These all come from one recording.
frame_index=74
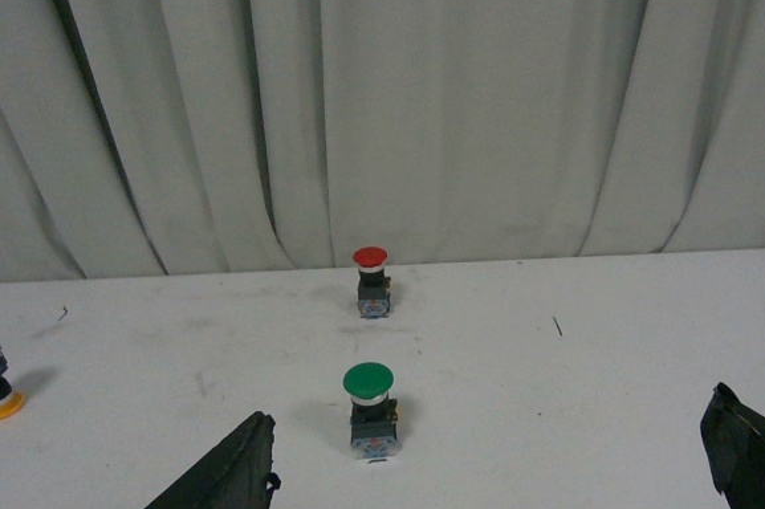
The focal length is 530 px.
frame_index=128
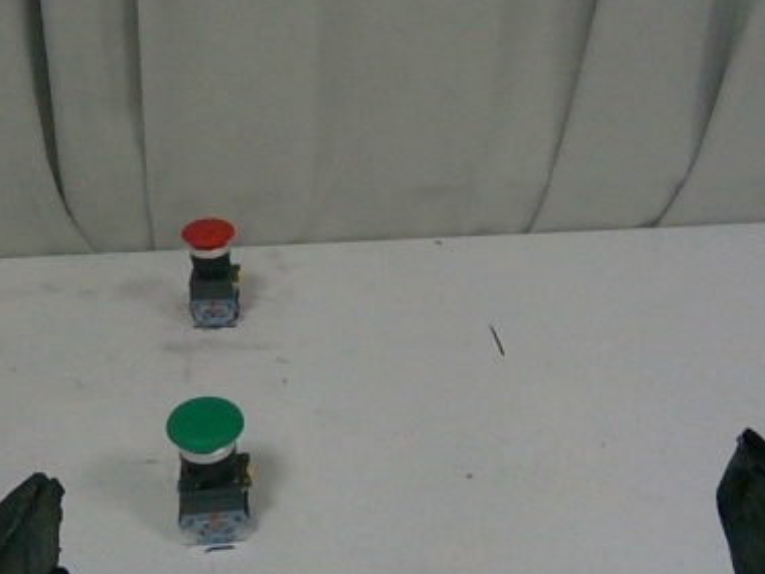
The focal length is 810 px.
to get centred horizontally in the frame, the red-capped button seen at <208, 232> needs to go right.
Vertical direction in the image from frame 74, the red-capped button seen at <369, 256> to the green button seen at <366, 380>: down.
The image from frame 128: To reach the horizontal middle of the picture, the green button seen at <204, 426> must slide right.
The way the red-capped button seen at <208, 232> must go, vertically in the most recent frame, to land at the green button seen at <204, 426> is down.
